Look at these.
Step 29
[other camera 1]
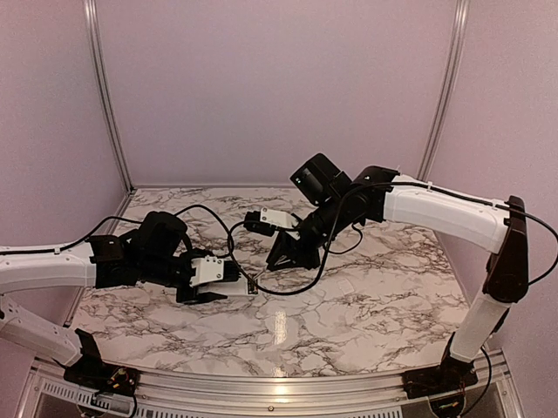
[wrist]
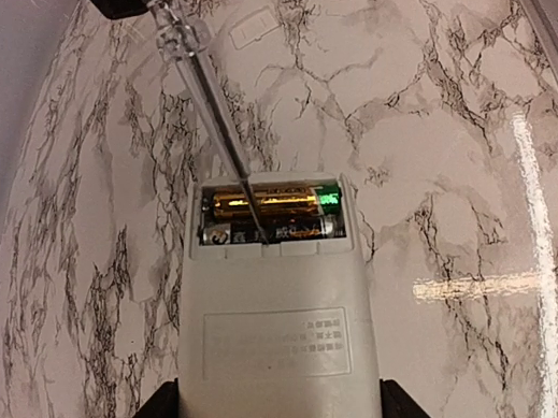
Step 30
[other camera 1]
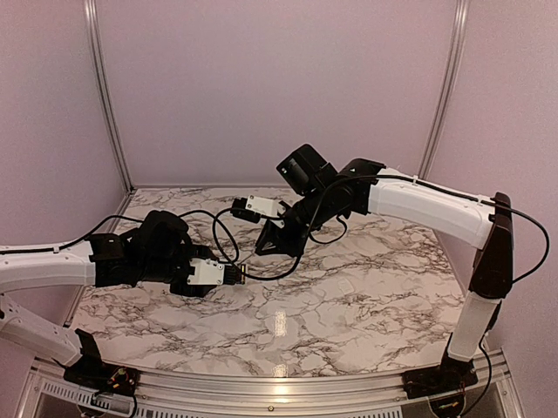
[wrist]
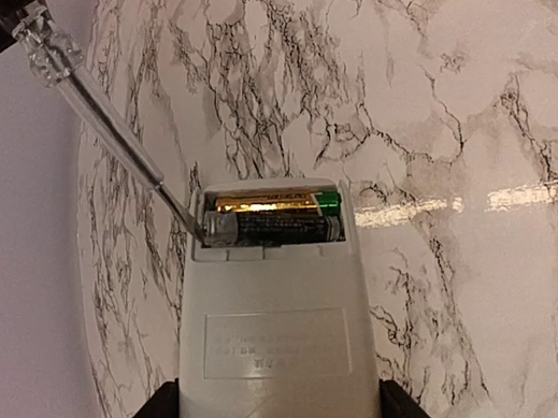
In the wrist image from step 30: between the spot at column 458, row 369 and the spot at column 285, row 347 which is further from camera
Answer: Looks like the spot at column 458, row 369.
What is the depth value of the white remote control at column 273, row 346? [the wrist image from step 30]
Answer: About 0.088 meters.
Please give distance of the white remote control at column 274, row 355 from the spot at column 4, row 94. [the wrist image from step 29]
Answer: That's roughly 0.692 meters.
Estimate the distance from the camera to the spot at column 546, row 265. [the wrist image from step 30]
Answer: Maybe 0.154 meters.
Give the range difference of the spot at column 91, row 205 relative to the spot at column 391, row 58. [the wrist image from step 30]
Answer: 0.274 meters behind.
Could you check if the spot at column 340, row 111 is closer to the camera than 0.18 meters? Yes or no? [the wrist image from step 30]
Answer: no
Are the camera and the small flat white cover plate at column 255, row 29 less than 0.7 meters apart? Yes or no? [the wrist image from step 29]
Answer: yes
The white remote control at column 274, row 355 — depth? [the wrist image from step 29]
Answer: It's 0.087 meters away.
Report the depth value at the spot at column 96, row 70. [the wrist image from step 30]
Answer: I'd say 0.522 meters.
